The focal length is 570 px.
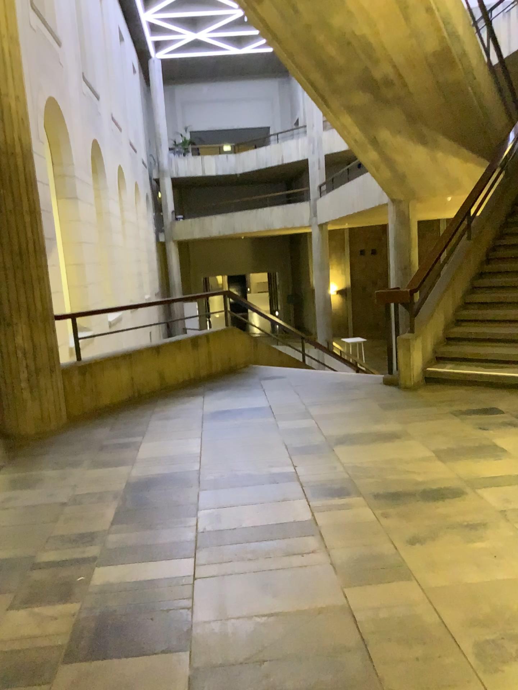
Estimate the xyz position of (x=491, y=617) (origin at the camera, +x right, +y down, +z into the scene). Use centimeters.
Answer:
(84, 100, 206)

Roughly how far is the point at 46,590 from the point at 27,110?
3663 mm

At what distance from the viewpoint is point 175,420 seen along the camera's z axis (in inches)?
186

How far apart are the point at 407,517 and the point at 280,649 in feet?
3.61

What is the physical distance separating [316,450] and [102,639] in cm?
202

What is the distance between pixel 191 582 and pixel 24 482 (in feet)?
5.65

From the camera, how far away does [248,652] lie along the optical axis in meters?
1.98

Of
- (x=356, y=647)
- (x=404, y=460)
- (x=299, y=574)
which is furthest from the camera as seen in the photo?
(x=404, y=460)

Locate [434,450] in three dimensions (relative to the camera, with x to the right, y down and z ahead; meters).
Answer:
(1.14, 0.73, 3.69)

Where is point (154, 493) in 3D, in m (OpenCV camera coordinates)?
(-0.60, 0.90, 3.31)

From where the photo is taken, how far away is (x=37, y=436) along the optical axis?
4.65m

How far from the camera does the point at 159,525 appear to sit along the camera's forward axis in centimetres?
291

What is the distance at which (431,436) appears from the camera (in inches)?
156

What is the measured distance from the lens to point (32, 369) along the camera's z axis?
15.1 feet

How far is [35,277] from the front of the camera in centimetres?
455

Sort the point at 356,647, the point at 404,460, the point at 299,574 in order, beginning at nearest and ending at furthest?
the point at 356,647, the point at 299,574, the point at 404,460

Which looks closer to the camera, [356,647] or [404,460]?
[356,647]

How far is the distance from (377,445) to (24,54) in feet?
13.3

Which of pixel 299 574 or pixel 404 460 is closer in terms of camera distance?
pixel 299 574

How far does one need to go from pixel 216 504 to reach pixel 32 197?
288 cm

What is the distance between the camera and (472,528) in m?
2.69

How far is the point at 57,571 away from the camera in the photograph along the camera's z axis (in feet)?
8.38
